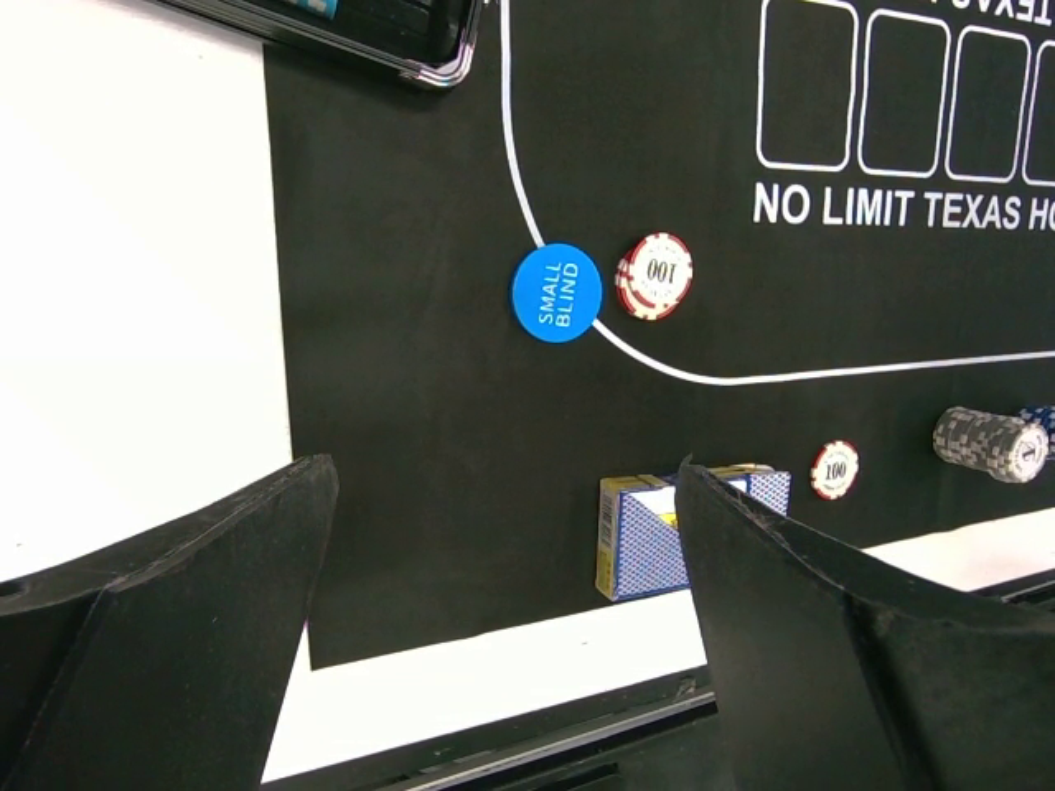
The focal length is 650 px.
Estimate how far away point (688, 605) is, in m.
0.409
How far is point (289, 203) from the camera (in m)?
0.282
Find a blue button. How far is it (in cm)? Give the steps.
Pixel: (557, 292)
Edge pixels: (557, 244), (557, 341)
Span in the image = 341 - 244 = 97 px
Physical span ≈ 4.9 cm
Depth = focal length * physical span / span in the image = 650 * 4.9 / 97 = 32.8 cm
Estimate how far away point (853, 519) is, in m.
0.449
